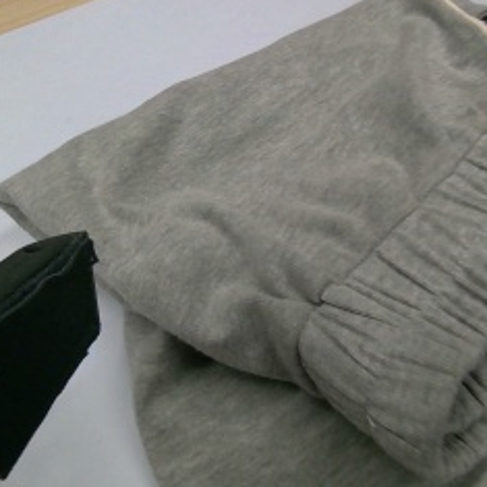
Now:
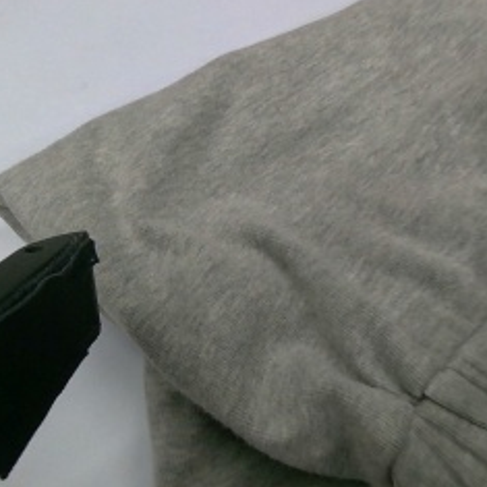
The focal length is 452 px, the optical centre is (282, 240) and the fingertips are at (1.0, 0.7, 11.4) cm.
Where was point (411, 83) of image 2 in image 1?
[326, 96]
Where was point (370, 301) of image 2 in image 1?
[291, 250]
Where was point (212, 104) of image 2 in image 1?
[168, 120]
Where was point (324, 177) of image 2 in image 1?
[259, 170]
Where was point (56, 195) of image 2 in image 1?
[50, 189]
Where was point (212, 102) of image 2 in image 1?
[168, 119]
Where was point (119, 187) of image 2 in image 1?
[97, 183]
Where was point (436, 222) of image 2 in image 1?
[339, 191]
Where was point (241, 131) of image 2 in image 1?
[192, 139]
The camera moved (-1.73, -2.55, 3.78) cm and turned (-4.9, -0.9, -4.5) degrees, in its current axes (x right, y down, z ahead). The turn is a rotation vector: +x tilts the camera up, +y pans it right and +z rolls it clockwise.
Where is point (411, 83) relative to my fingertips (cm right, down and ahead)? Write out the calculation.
Same point in image 1: (326, 96)
Lens distortion: small
With the camera's turn undone = (326, 96) rotated by (4.9, 0.9, 4.5) degrees = (348, 56)
Parallax in x = 348 - 411 = -63 px
Pixels from centre = 348 - 282 = 66 px
Depth = (focal length * move right - pixels from centre * move ahead) / parallax = (452 * (-1.73) - 66 * 3.78) / (-63) = (-781.96 - 249.48) / (-63) = -1031.44 / (-63) = 16.4 cm
Right of the camera = (x - centre x) * depth / focal length = (411 - 282) * 16.4 / 452 = 4.7 cm
Down from the camera = (y - centre y) * depth / focal length = (83 - 240) * 16.4 / 452 = -5.7 cm
From the fingertips = (right, down, depth) - fingertips = (4.7, -5.7, 16.4) - (1.0, 0.7, 11.4) = (3.7, -6.4, 5.0) cm
Is that point where the fingertips would close? no
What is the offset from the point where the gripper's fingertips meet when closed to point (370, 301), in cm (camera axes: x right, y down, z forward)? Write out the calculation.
Same point in image 1: (291, 250)
Lens distortion: small
With the camera's turn undone = (291, 250) rotated by (4.9, 0.9, 4.5) degrees = (299, 212)
Parallax in y = 212 - 301 = -89 px
Pixels from centre = 212 - 240 = -28 px
Depth = (focal length * move down - pixels from centre * move ahead) / parallax = (452 * (-2.55) - (-28) * 3.78) / (-89) = (-1152.6 - (-105.84)) / (-89) = -1046.76 / (-89) = 11.8 cm
Right of the camera = (x - centre x) * depth / focal length = (370 - 282) * 11.8 / 452 = 2.3 cm
Down from the camera = (y - centre y) * depth / focal length = (301 - 240) * 11.8 / 452 = 1.6 cm
From the fingertips = (right, down, depth) - fingertips = (2.3, 1.6, 11.8) - (1.0, 0.7, 11.4) = (1.3, 0.9, 0.4) cm
Is that point where the fingertips would close? yes
